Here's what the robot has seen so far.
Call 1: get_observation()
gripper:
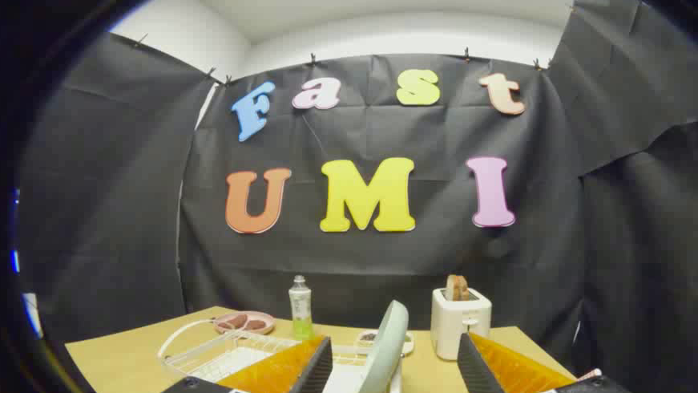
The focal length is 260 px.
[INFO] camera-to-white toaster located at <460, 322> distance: 45.1 centimetres
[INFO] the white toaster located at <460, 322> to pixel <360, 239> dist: 51.4 centimetres
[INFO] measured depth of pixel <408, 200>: 91.7 centimetres
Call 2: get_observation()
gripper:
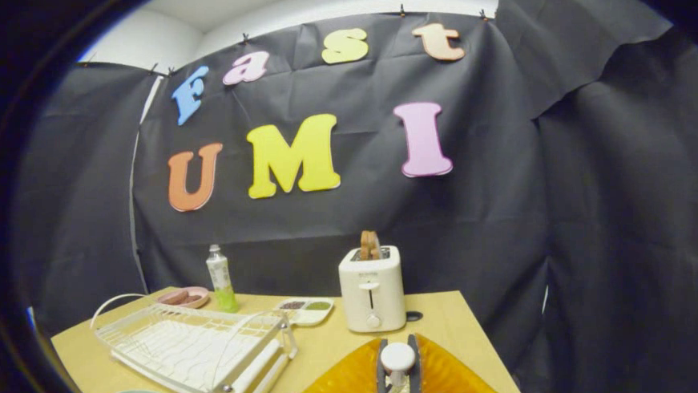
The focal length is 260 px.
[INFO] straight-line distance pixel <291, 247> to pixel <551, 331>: 96.9 centimetres
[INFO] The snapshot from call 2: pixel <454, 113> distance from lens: 81.3 centimetres
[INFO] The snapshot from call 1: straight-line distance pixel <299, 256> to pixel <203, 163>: 72.9 centimetres
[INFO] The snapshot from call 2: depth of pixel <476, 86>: 80.9 centimetres
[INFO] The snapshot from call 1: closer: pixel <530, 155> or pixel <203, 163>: pixel <530, 155>
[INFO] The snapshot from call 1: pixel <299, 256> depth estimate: 93.0 centimetres
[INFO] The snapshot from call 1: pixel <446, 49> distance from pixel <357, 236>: 121.2 centimetres
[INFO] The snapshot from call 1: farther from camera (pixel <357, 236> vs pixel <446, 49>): pixel <446, 49>
